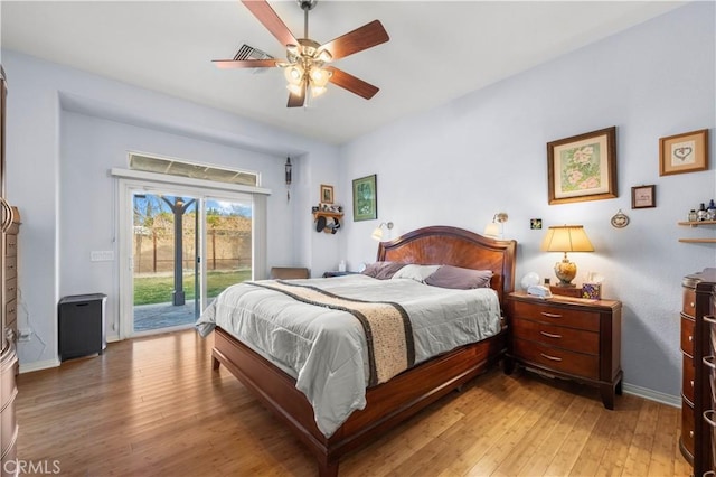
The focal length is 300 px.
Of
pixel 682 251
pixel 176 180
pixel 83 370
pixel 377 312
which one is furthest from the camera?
pixel 176 180

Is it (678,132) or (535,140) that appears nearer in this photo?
(678,132)

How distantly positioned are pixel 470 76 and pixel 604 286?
250 centimetres

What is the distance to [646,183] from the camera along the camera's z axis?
2467mm

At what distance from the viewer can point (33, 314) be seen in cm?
297

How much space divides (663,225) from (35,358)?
582cm

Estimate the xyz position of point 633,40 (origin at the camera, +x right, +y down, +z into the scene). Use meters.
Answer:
(2.33, -1.67, 2.52)

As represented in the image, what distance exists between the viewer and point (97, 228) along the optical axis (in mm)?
3830

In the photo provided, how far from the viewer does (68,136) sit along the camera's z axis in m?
3.63

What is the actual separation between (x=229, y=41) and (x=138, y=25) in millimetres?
721

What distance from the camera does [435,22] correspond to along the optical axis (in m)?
2.49

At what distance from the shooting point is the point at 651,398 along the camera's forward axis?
2410 mm

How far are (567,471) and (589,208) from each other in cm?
215

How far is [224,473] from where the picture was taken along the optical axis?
5.41 feet

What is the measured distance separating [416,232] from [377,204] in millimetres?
998

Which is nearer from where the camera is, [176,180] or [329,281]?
[329,281]

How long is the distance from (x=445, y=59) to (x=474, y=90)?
0.80 metres

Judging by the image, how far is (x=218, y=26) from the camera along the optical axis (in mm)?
2541

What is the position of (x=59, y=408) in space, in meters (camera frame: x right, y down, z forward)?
(-2.29, 1.30, 2.29)

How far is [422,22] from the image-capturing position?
2.49 meters

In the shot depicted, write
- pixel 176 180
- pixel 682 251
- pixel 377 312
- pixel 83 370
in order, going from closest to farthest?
pixel 377 312 → pixel 682 251 → pixel 83 370 → pixel 176 180

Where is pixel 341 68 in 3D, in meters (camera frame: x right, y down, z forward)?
(-0.17, -1.78, 3.14)

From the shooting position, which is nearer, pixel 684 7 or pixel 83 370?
pixel 684 7
